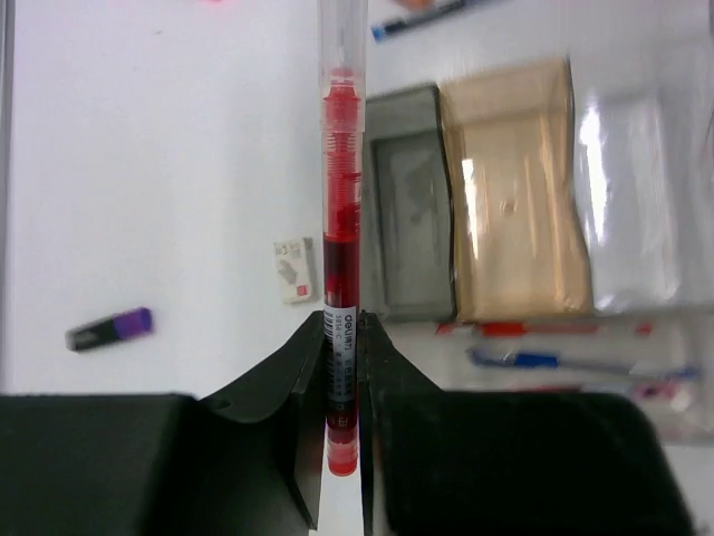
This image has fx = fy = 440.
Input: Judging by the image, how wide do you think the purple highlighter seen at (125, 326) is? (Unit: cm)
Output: approximately 2.7 cm
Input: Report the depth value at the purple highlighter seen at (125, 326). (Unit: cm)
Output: approximately 43.5 cm
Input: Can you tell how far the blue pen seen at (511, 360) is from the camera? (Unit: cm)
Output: approximately 33.4 cm
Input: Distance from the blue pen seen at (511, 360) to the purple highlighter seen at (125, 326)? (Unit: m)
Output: approximately 0.366 m
